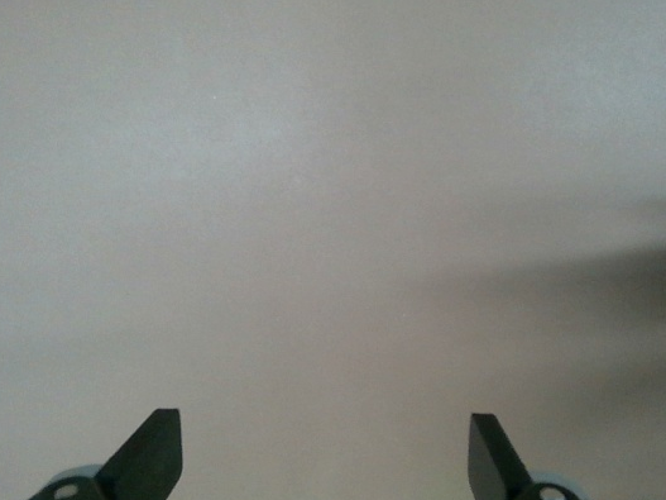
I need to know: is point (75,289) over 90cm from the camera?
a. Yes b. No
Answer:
b.
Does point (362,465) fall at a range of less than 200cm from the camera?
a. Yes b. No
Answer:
a.
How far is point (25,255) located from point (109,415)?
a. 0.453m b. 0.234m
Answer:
b.
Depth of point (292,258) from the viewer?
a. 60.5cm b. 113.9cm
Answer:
a.
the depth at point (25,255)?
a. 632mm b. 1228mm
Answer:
a.
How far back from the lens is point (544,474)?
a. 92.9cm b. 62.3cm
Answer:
b.
